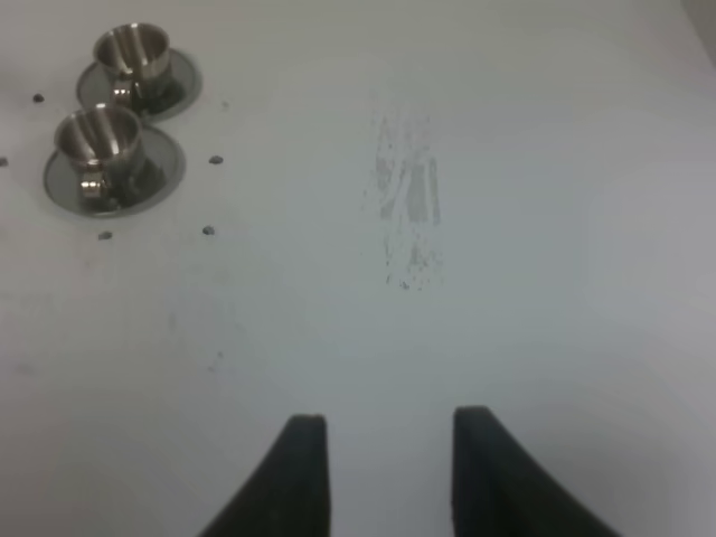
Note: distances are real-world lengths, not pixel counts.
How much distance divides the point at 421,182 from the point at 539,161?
86 mm

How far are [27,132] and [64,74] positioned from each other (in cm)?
7.0

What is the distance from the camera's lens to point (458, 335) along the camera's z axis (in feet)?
1.29

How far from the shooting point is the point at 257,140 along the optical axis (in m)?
0.50

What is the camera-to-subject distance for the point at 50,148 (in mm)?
500

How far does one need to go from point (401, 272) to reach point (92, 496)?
8.36 inches

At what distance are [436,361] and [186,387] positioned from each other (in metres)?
0.14

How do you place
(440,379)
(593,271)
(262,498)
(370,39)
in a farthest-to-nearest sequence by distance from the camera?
1. (370,39)
2. (593,271)
3. (440,379)
4. (262,498)

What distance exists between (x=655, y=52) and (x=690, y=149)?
113 millimetres

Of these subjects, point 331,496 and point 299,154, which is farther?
point 299,154

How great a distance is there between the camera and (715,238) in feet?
1.42

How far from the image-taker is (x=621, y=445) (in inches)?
13.86

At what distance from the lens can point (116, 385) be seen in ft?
1.25

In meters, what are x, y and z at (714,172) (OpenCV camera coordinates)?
(0.246, -0.069, 0.467)

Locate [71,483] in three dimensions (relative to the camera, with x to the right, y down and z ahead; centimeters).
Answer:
(-14.5, 10.7, 34.7)

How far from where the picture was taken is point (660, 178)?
1.525ft

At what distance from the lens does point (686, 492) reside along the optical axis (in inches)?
13.25

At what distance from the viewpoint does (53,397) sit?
37.7 centimetres

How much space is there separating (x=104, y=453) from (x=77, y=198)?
0.602ft

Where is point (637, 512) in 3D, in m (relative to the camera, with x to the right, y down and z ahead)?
(0.137, 0.117, 0.332)

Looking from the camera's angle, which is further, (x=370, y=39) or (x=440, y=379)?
(x=370, y=39)

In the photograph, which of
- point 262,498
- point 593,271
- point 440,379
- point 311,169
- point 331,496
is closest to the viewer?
point 262,498

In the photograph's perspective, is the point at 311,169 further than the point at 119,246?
Yes
